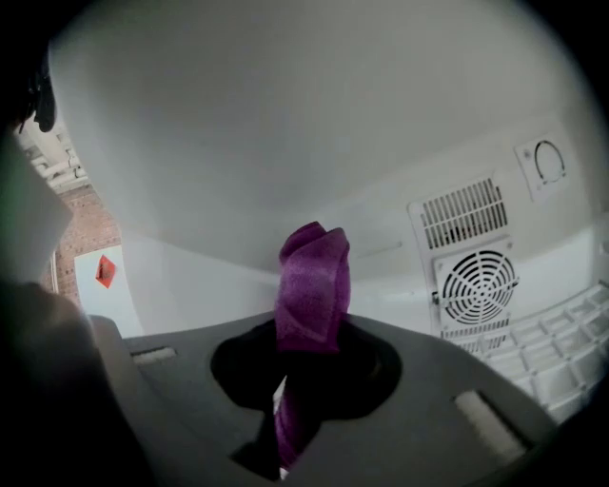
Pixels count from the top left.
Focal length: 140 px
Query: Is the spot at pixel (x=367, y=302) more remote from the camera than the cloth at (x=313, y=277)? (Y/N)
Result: Y
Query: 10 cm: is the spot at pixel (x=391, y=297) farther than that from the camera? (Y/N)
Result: Y
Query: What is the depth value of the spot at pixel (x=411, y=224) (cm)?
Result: 13.1 cm
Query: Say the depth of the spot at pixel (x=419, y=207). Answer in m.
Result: 0.123 m
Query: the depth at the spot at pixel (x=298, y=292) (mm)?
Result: 81 mm
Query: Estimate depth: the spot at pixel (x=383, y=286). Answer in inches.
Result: 6.2 in
